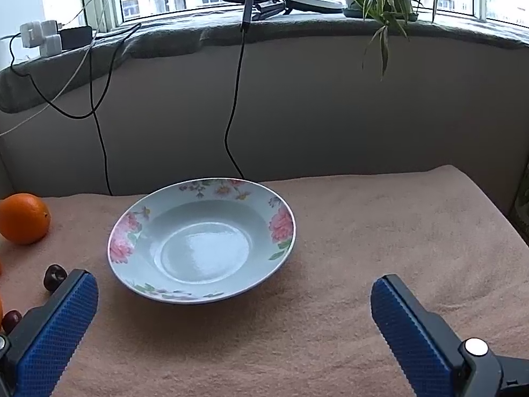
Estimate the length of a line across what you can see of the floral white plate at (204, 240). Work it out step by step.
Actual size ≈ 17.4 cm
Opposite edges: (110, 264), (294, 218)
Size in pixels = √((294 - 110)² + (264 - 218)²) = 190 px
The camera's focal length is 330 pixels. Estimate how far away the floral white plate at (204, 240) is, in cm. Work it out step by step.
Depth = focal length × actual size / size in pixels = 330 × 17.4 / 190 = 30.2 cm
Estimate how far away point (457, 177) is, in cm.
37.7
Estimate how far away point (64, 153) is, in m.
0.566
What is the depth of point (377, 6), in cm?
35.2
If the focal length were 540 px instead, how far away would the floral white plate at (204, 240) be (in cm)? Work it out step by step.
Depth = focal length × actual size / size in pixels = 540 × 17.4 / 190 = 49.5 cm
